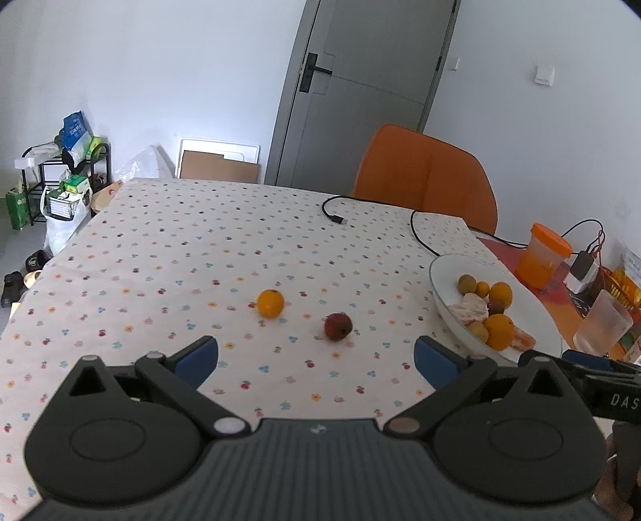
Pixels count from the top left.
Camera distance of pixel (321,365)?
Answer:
0.236 m
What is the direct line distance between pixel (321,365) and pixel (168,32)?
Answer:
1.774 m
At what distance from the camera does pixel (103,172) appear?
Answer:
1.392 m
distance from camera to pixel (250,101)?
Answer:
1.419 m
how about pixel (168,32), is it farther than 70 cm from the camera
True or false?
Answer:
true
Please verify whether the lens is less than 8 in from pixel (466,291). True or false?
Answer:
false
